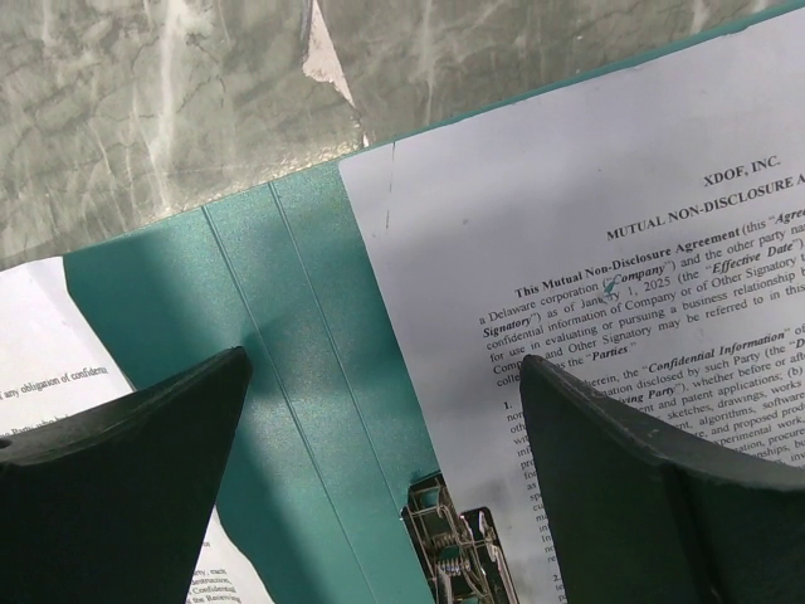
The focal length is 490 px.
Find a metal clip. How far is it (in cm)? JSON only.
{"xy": [457, 546], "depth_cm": 16.7}
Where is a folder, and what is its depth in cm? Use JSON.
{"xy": [260, 271], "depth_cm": 14.5}
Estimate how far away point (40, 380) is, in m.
0.16
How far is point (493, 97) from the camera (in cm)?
13.1
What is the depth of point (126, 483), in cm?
8.6
